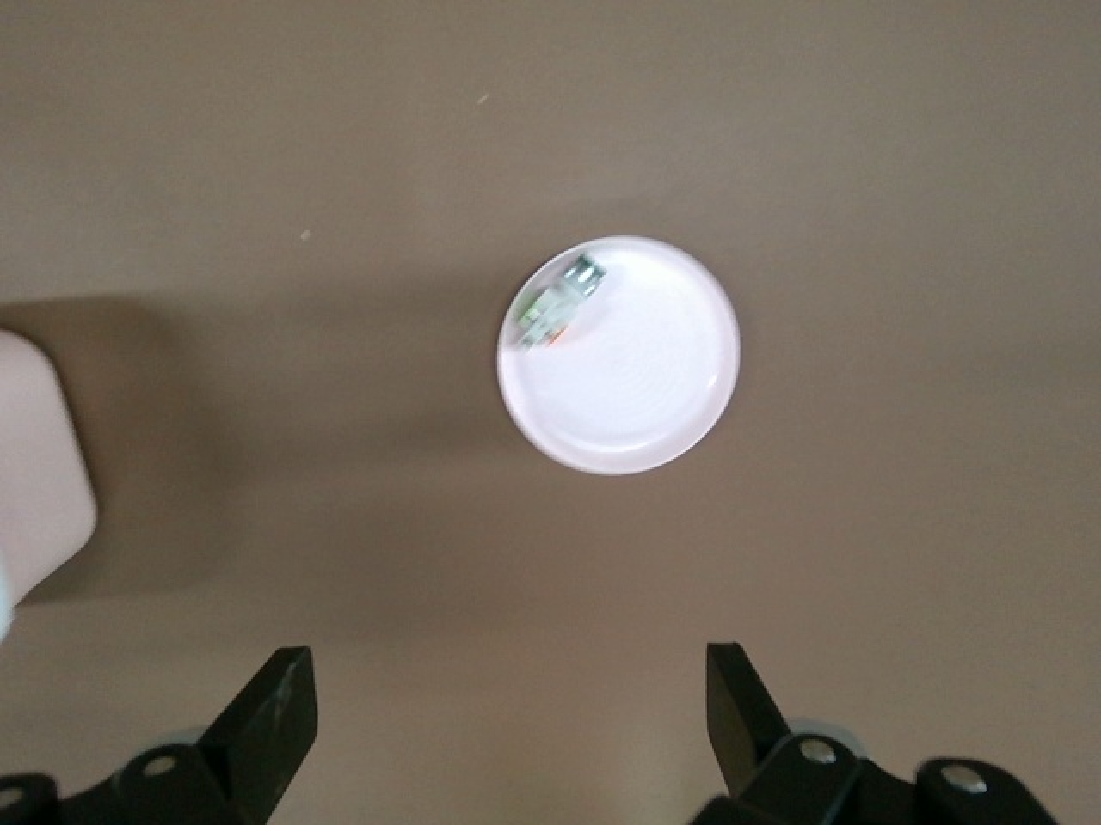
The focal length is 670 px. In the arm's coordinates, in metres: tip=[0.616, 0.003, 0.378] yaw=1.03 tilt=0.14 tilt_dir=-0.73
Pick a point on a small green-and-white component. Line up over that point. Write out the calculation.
Small green-and-white component: pixel (553, 310)
Where the gripper would land: (547, 371)
Gap right in the picture ≈ 0.005 m
Gap up in the picture ≈ 0.051 m
Picture right, in the arm's axes = (cos(yaw), sin(yaw)) = (cos(1.03), sin(1.03)) = (0.515, 0.857)
Picture up, in the arm's axes = (-sin(yaw), cos(yaw)) = (-0.857, 0.515)
Move = gap right × picture right + gap up × picture up = 0.005 × (0.515, 0.857) + 0.051 × (-0.857, 0.515) = (-0.041, 0.031) m
New position = tip + move = (0.616, 0.003) + (-0.041, 0.031) = (0.575, 0.034) m
Length of the move = √((-0.041)² + 0.031²) = 0.051 m
Lined up before the move (within 0.02 m)? 0.051 ≥ 0.02, so no
